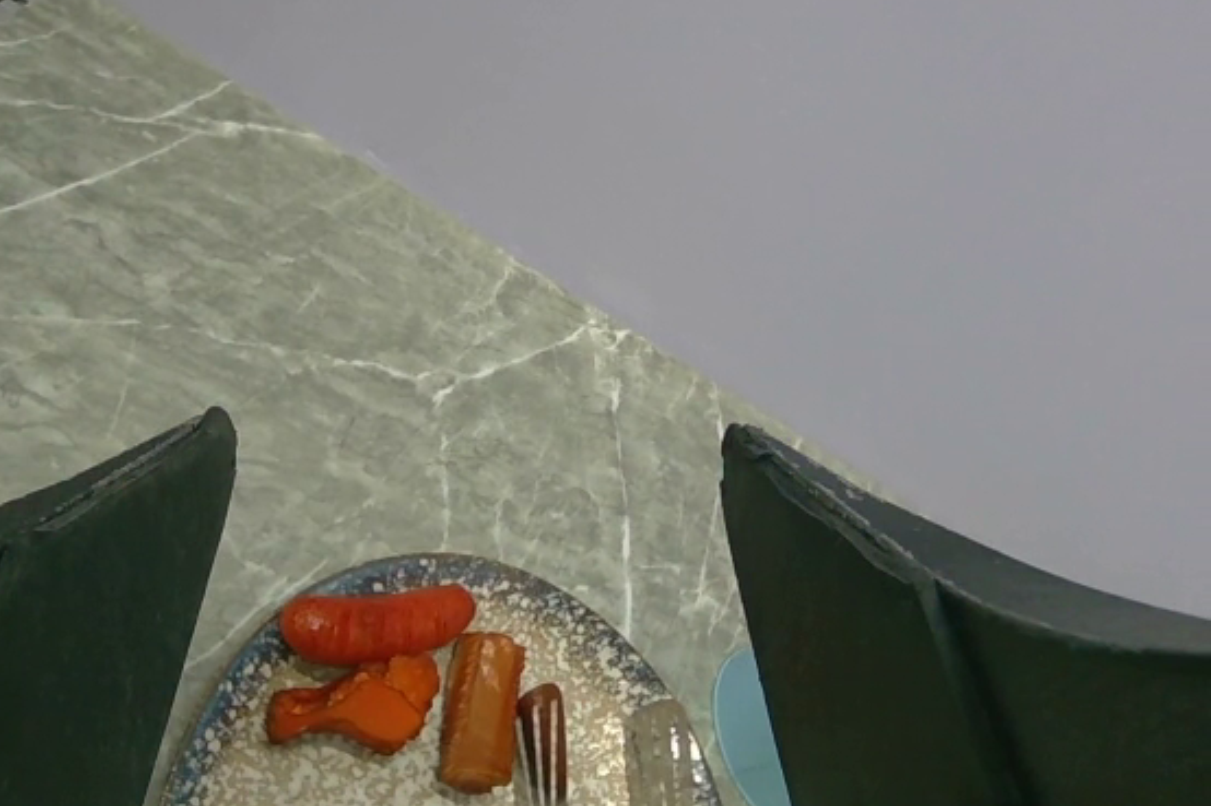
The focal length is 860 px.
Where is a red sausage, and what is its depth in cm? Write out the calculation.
Pixel: (339, 632)
Edge pixels: (376, 595), (381, 660)
Span in pixels = √((381 − 376)² + (660 − 595)²) = 65 px
Real span ≈ 2.7 cm
Depth = focal length × real span / span in pixels = 860 × 2.7 / 65 = 35.7 cm
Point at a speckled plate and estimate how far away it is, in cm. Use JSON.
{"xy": [320, 796], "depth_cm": 33.7}
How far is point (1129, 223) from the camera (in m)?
0.536
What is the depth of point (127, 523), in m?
0.109
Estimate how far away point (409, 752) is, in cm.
36.6
